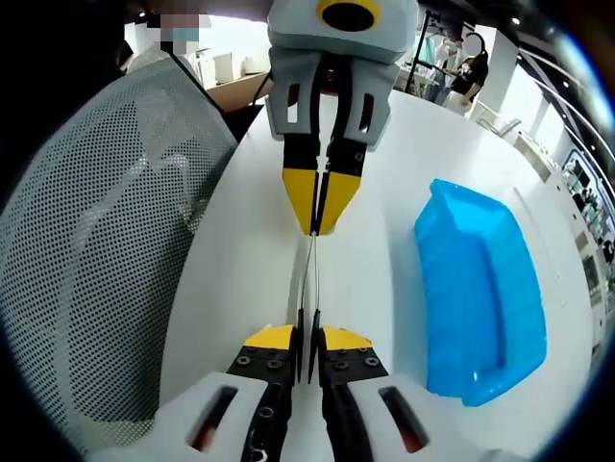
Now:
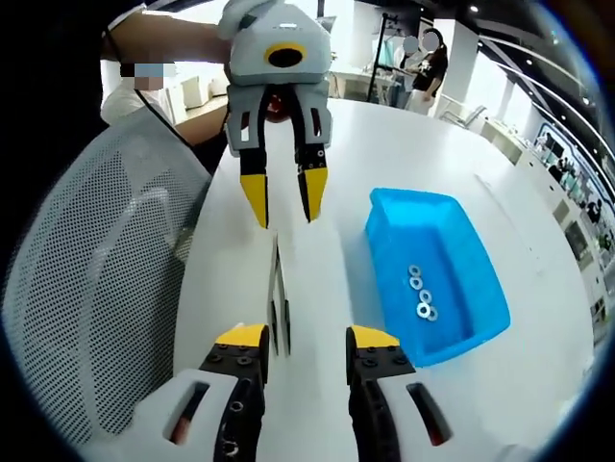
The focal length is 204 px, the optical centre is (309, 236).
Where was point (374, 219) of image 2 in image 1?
[430, 216]
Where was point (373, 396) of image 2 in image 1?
on the gripper
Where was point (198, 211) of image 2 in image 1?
[216, 179]
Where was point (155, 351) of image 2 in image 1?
[144, 340]
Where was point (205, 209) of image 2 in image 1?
[226, 179]
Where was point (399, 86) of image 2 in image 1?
[437, 85]
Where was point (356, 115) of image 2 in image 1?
[399, 104]
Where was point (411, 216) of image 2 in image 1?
[465, 219]
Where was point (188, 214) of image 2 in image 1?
[204, 180]
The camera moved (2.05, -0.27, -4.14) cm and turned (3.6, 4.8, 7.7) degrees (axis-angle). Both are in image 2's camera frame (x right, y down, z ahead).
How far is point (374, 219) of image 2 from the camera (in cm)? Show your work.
Same point in image 1: (430, 216)
Lens distortion: too large to triangulate
Estimated depth ≈ 19.9 cm
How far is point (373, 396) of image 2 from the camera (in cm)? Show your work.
Same point in image 1: it moves with the camera, so can't triangulate
Estimated depth ≈ 5.0 cm
